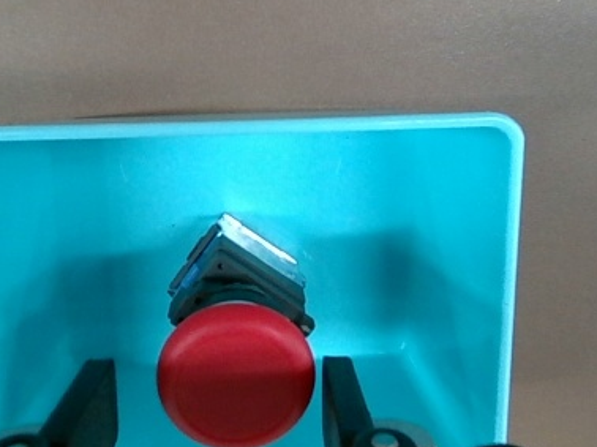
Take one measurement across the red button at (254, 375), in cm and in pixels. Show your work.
Physical span ≈ 3.8 cm
Endpoints: (158, 375), (315, 375)
Span in pixels = 315 − 158 = 157 px
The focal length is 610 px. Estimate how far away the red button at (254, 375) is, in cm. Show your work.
Distance from the camera = focal length × physical span ÷ span in pixels = 610 × 3.8 ÷ 157 = 14.8 cm
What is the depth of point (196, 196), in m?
0.216
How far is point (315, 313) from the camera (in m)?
0.226
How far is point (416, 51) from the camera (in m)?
0.210
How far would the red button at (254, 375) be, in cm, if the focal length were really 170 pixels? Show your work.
Distance from the camera = focal length × physical span ÷ span in pixels = 170 × 3.8 ÷ 157 = 4.1 cm
